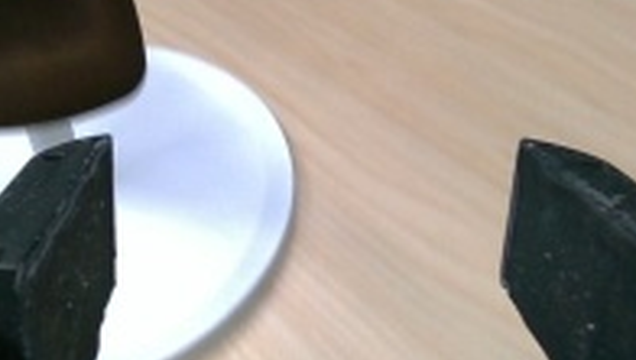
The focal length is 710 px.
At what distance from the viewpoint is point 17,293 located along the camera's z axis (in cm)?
6.4

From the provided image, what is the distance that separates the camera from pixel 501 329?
0.290 meters

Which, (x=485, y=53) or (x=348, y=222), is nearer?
(x=348, y=222)

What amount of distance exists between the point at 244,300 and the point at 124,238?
6.0cm

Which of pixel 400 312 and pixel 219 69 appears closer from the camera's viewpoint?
pixel 400 312

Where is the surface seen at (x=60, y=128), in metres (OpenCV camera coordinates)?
(-0.107, -0.021, 0.282)

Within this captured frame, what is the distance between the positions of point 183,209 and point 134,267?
0.035 meters

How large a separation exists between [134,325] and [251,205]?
0.074m

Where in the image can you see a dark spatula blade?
(1,14)

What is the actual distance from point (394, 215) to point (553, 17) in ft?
0.584

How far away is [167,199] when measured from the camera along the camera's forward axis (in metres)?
0.317

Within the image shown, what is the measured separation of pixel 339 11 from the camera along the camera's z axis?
0.425m

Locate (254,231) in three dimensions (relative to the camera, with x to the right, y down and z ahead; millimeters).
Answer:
(-28, 22, 305)

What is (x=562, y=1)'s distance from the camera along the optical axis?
1.417ft

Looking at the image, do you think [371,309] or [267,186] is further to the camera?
[267,186]

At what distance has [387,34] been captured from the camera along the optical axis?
0.411 m

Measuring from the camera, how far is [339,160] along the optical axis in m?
0.347

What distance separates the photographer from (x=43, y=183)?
8.0 centimetres
